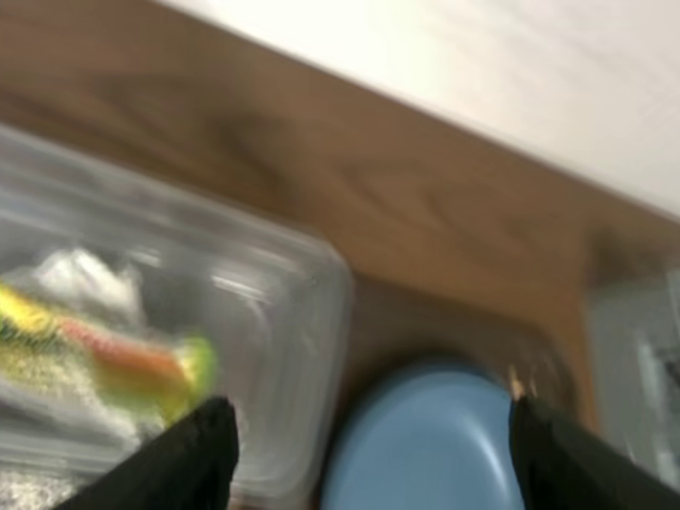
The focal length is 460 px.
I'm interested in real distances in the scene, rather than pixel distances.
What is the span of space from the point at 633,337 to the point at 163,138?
0.465m

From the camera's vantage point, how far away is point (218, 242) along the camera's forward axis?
354mm

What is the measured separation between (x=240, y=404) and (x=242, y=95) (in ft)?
0.840

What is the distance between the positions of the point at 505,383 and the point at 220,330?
264 mm

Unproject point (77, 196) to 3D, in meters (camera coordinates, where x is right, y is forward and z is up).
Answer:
(-0.170, 0.308, 0.038)

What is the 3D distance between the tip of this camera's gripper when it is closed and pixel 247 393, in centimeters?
25.0

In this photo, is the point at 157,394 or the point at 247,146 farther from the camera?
the point at 247,146

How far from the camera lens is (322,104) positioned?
0.437m

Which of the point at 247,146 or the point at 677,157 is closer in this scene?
the point at 247,146

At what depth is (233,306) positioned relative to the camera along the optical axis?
0.342 m

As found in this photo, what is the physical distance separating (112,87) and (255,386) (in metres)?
0.251

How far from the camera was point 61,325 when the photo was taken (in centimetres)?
25.3

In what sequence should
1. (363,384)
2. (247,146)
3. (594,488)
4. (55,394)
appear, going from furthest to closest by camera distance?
(247,146), (363,384), (55,394), (594,488)

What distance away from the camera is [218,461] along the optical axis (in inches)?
3.43

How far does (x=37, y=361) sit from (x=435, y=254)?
1.044ft

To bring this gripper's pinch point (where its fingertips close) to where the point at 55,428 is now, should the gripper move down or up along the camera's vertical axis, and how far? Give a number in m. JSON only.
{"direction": "down", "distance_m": 0.064}

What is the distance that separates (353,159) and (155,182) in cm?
17.4

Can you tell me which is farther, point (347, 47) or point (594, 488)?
point (347, 47)

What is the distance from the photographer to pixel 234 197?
373 mm

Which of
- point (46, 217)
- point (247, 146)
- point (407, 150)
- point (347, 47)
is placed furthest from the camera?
point (407, 150)

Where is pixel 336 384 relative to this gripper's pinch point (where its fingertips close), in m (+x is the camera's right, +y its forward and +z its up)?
(-0.007, 0.262, -0.067)

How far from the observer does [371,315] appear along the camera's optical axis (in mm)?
387

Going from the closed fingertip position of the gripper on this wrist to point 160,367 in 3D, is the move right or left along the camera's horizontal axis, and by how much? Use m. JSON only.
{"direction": "left", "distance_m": 0.104}

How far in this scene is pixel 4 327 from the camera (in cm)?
24.8

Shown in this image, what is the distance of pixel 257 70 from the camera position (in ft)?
1.375

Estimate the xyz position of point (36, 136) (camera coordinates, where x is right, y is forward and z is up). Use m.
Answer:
(-0.209, 0.328, 0.081)

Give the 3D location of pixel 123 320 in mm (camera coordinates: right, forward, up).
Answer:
(-121, 266, -37)
